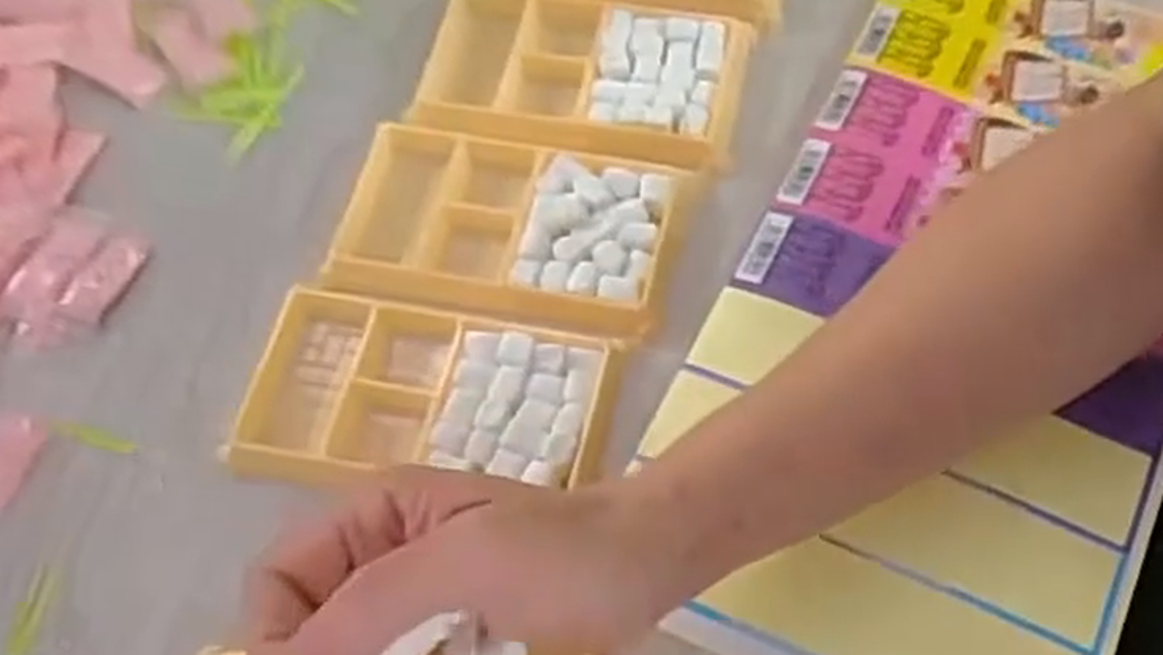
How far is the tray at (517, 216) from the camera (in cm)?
45.0
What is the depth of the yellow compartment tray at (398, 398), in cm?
41.1
